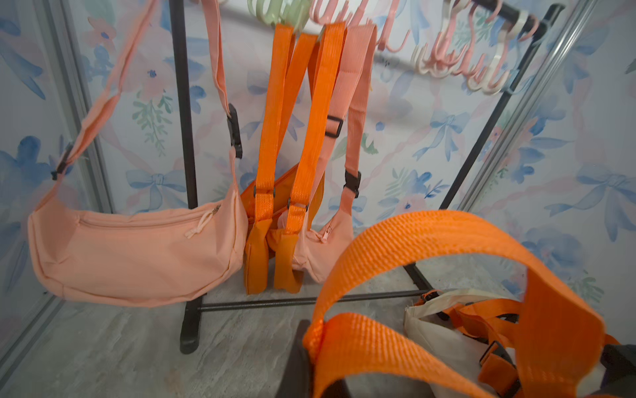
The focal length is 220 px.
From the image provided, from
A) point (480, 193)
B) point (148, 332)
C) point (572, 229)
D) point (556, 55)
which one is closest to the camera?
point (148, 332)

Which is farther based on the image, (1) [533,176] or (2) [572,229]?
(1) [533,176]

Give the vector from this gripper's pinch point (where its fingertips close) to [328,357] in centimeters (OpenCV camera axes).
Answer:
(0.5, -0.4, -2.4)

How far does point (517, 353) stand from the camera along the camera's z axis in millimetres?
117

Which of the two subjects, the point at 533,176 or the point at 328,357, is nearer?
the point at 328,357

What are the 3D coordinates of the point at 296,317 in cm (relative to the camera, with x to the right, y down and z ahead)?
(-3.5, 22.1, 45.9)

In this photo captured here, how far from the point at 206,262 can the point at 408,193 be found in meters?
0.709

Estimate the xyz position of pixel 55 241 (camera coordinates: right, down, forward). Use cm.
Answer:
(-31.1, 4.3, 26.8)

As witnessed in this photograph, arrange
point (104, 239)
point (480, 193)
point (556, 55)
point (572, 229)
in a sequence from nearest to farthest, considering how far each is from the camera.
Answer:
1. point (104, 239)
2. point (572, 229)
3. point (556, 55)
4. point (480, 193)

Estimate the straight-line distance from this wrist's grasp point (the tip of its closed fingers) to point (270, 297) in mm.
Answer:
421

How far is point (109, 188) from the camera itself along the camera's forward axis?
563mm

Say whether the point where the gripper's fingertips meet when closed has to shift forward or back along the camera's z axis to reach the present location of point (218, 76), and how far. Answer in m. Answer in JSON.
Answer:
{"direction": "forward", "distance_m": 0.176}

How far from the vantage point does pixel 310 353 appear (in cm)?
7.4

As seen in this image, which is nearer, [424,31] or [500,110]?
[500,110]

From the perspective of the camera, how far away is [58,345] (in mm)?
333

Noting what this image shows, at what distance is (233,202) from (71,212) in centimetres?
20.1

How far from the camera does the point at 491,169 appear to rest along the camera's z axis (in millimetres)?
817

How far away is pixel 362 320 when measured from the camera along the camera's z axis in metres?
0.078

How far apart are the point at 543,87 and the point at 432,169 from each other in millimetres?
379

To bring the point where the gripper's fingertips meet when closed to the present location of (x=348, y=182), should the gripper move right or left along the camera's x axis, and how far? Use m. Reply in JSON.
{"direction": "right", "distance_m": 0.079}

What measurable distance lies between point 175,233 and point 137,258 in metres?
0.059

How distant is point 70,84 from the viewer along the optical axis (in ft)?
1.420

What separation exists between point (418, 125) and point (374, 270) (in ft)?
2.434

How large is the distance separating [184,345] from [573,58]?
116.7 centimetres

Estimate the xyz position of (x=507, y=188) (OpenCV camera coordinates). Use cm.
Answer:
(68.2, -4.6, 78.0)

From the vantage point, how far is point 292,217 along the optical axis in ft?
1.046

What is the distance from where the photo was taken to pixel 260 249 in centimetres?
35.2
